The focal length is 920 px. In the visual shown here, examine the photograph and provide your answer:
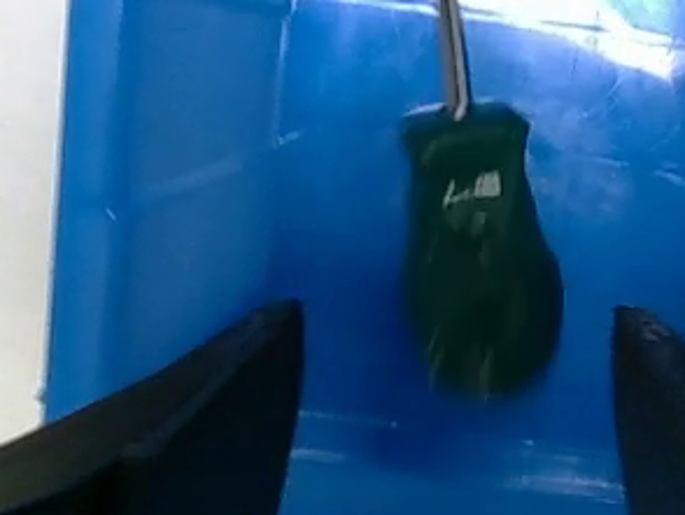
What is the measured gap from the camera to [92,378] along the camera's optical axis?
17.3 centimetres

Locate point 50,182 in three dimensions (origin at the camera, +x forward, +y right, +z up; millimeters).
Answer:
(278, -83, 22)

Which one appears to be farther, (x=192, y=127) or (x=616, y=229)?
(x=616, y=229)

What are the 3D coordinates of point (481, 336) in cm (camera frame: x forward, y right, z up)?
(24.2, 3.7, -2.1)

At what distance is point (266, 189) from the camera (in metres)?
0.255

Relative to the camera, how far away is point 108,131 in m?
0.165

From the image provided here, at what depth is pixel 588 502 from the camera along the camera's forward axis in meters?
0.270

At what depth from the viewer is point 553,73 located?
0.806 ft

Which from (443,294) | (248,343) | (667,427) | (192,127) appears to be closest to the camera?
(667,427)

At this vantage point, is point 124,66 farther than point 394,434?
No

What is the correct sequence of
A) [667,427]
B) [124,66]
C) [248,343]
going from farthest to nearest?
1. [124,66]
2. [248,343]
3. [667,427]

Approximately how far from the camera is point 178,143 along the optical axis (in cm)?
19.2

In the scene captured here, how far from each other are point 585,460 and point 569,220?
0.241ft

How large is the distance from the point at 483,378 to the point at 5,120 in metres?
0.154

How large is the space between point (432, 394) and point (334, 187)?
6.7 centimetres

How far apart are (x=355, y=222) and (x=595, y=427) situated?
0.306ft

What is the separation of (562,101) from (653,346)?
14.3 centimetres

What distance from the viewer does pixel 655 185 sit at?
9.75 inches

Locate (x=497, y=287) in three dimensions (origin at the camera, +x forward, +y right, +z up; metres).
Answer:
(0.237, 0.041, -0.008)

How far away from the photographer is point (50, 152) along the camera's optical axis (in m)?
0.276

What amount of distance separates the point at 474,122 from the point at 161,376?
0.148 metres

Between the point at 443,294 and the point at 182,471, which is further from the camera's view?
the point at 443,294

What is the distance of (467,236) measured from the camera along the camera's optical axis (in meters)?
0.236
